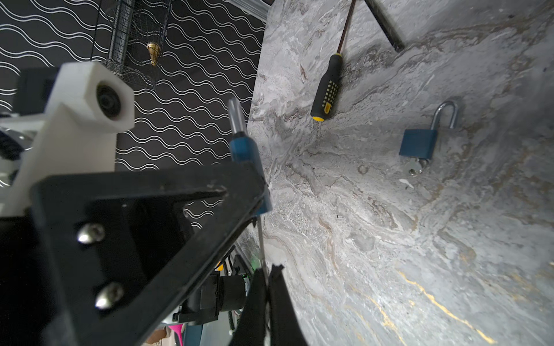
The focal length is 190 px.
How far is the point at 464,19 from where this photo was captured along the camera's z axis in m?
0.169

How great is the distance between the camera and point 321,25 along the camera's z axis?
1.173ft

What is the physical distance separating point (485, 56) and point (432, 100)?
0.040 metres

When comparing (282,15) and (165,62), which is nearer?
(282,15)

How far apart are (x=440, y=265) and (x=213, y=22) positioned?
78.5 cm

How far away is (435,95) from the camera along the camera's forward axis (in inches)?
7.07

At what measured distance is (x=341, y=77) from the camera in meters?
0.291

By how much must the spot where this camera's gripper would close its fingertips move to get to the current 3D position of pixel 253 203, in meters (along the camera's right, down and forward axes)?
(-0.005, -0.037, -0.015)

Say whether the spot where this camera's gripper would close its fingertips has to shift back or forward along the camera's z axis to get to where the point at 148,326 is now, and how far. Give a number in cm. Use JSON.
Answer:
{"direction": "back", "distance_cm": 3.3}

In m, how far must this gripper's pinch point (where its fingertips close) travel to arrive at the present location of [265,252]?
0.332

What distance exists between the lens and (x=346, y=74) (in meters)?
0.284

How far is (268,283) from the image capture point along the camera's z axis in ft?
0.268

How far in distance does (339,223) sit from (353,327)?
4.12 inches

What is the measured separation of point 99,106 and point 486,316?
0.276 metres

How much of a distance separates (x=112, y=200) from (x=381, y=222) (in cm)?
22.7

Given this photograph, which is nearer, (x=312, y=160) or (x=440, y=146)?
(x=440, y=146)

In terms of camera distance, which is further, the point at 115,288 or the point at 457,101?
the point at 457,101

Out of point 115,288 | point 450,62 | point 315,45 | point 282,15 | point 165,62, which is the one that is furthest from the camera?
point 165,62

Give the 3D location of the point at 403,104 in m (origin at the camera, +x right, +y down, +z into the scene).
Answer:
(0.144, -0.063, 0.204)

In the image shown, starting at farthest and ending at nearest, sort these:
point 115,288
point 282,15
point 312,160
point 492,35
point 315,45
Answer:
point 282,15 > point 315,45 > point 312,160 > point 492,35 > point 115,288

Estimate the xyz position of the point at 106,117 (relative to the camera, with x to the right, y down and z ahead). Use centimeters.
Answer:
(-9.3, -2.7, 11.1)

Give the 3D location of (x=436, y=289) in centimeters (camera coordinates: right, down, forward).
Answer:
(13.8, 9.3, 15.7)

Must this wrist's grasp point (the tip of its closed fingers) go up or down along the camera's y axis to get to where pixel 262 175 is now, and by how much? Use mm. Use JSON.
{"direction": "up", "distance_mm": 48}

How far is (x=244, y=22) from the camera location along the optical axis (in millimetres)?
688

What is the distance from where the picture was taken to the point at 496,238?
0.134 meters

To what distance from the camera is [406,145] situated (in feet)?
0.610
